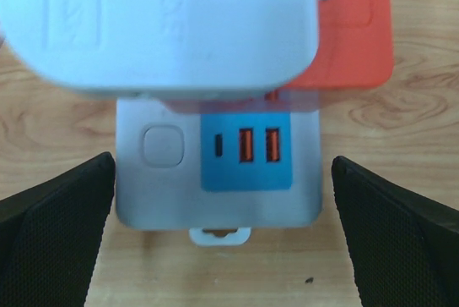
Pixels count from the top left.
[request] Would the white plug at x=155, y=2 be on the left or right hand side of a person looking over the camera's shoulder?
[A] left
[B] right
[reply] [A]
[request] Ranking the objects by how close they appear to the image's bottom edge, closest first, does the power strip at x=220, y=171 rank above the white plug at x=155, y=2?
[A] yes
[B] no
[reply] [A]
